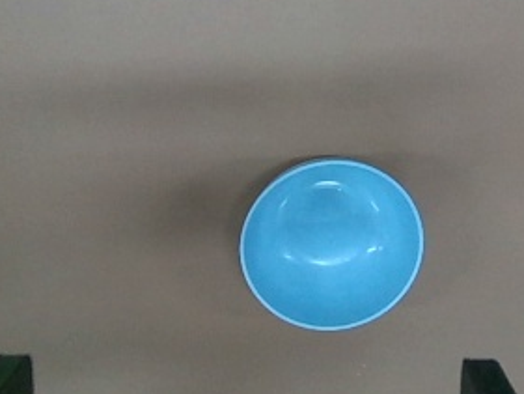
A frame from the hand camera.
Please work out how wide the blue bowl located at (334, 230) is. (in inches) Round it. Digits only.
Answer: 5
What is the depth value of the blue bowl located at (334, 230), in inches? Round it. Digits only.
Answer: 22
